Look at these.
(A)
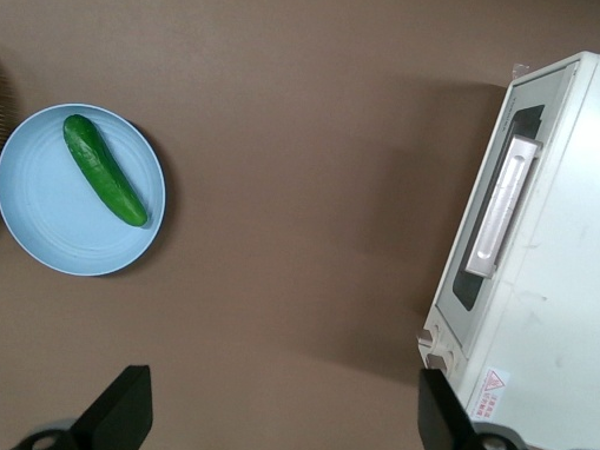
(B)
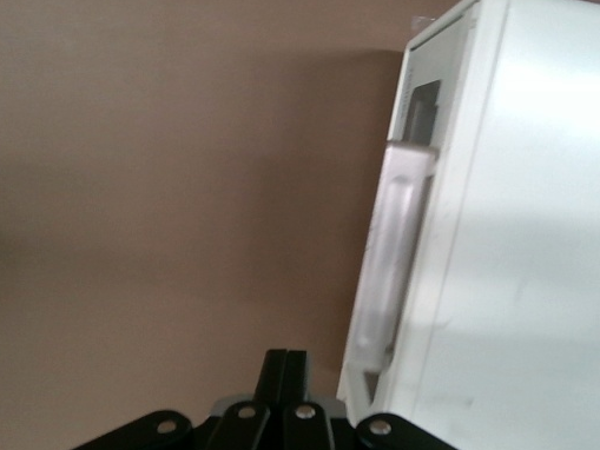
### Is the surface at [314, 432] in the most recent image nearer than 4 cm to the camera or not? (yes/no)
No

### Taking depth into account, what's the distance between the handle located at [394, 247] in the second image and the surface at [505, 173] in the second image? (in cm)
~6.9 cm

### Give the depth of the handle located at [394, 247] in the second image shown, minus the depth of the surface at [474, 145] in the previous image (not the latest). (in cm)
-33.5 cm

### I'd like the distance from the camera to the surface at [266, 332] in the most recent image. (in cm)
~47.0 cm

